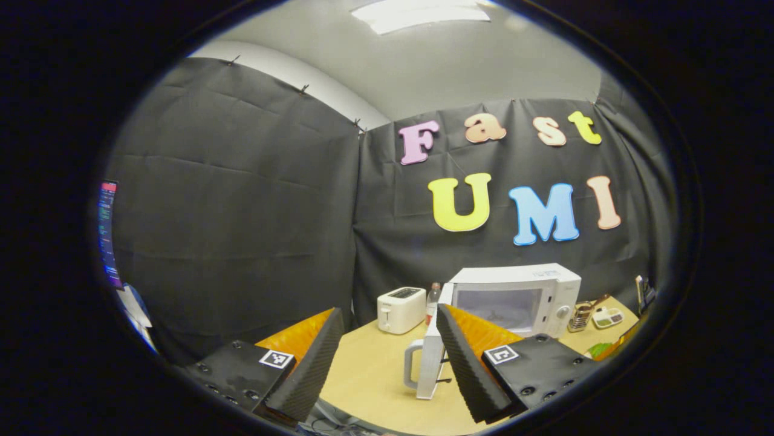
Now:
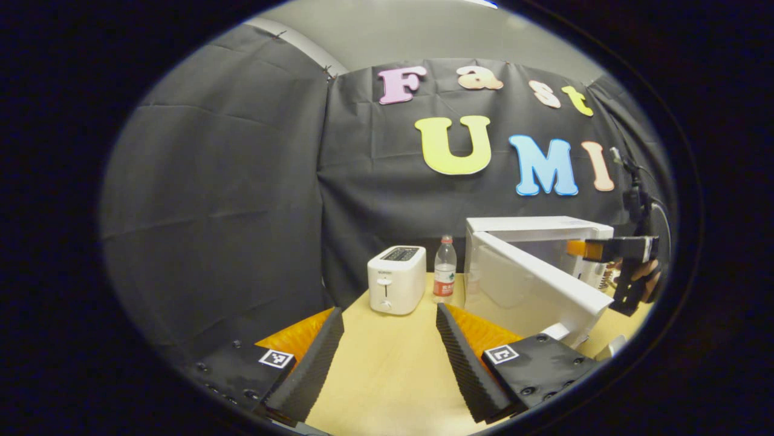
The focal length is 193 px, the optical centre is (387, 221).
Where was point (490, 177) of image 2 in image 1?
[491, 230]
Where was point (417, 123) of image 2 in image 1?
[430, 185]
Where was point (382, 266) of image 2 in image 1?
[387, 300]
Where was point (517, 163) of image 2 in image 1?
[516, 215]
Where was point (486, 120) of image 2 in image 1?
[487, 176]
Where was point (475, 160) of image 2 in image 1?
[476, 218]
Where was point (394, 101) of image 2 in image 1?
[412, 161]
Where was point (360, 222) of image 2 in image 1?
[384, 266]
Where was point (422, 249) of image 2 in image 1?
[422, 290]
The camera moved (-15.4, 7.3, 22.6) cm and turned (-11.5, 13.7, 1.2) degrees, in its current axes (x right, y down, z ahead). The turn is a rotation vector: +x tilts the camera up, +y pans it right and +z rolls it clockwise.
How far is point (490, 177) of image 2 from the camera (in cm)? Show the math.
Same point in image 1: (491, 230)
Lens distortion: too large to triangulate
Estimated depth ≈ 73.1 cm
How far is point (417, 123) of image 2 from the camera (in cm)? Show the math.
Same point in image 1: (430, 185)
Lens distortion: too large to triangulate
Estimated depth ≈ 80.2 cm
